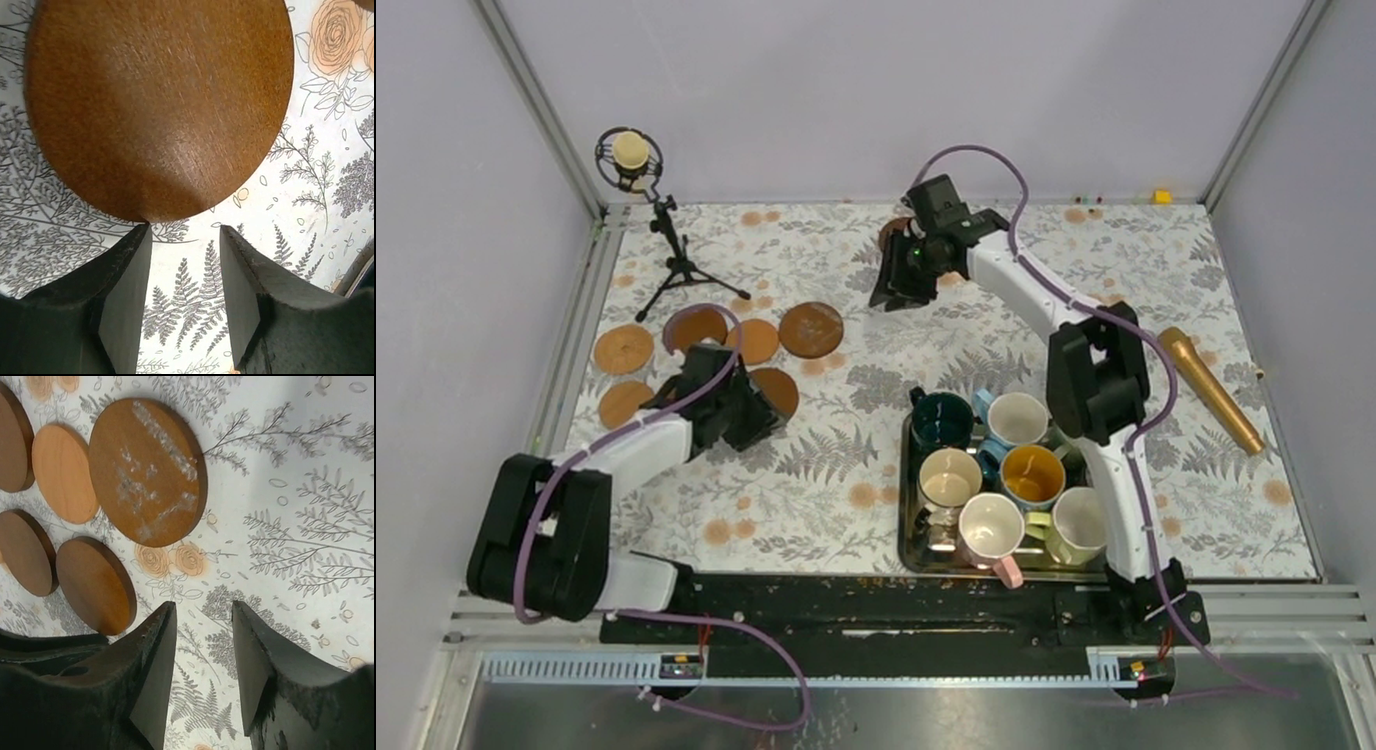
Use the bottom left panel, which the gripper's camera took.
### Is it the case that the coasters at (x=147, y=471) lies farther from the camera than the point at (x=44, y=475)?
No.

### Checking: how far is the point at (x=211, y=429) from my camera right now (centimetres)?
The depth is 21.5 cm.

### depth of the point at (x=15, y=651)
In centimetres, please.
33.6 cm from the camera.

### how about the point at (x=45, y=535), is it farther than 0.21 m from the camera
Yes.

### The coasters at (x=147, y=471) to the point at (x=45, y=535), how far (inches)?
roughly 7.5 in

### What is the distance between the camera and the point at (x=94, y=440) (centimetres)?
Around 26.7 cm.

